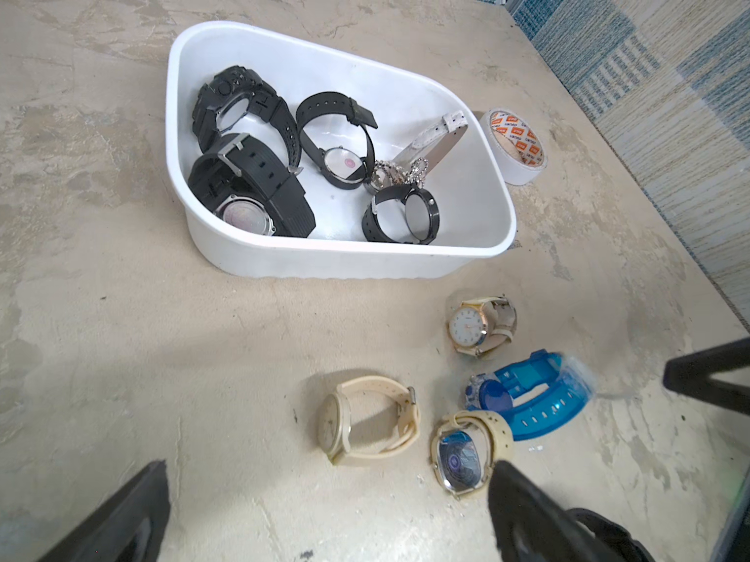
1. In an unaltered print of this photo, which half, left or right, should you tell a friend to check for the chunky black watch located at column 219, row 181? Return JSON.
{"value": "left"}
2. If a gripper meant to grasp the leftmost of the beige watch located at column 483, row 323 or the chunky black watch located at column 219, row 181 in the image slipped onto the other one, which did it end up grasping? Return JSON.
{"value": "the beige watch"}
